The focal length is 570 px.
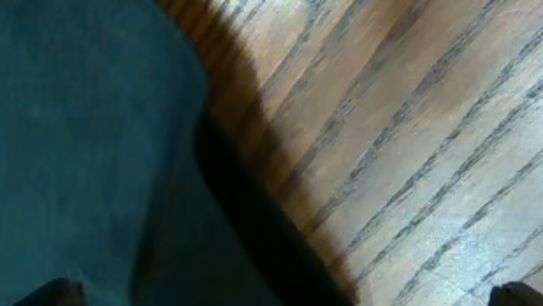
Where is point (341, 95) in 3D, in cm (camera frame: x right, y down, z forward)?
(1.6, -1.3, 12.9)

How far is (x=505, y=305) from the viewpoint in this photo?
0.090 m

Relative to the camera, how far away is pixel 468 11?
4.56 inches

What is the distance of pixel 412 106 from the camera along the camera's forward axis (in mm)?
127

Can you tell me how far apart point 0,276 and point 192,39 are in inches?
3.53

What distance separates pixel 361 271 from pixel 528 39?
0.228 feet

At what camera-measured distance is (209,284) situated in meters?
0.151

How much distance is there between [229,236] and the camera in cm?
14.5

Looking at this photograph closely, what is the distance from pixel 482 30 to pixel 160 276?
100 mm

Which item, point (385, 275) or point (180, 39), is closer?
point (180, 39)

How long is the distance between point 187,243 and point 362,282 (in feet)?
0.151

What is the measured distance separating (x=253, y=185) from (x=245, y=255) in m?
0.019

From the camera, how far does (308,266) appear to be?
147mm

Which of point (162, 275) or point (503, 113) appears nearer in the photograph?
point (503, 113)

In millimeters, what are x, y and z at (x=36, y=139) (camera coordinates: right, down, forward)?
(-59, -3, 144)

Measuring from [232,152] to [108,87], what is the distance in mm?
33

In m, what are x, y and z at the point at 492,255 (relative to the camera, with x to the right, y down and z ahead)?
(0.054, 0.025, 0.139)

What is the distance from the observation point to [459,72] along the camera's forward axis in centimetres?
12.2

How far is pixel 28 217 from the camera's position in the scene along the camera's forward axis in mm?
153

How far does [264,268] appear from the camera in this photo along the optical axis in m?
0.148

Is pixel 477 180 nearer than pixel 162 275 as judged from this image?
Yes
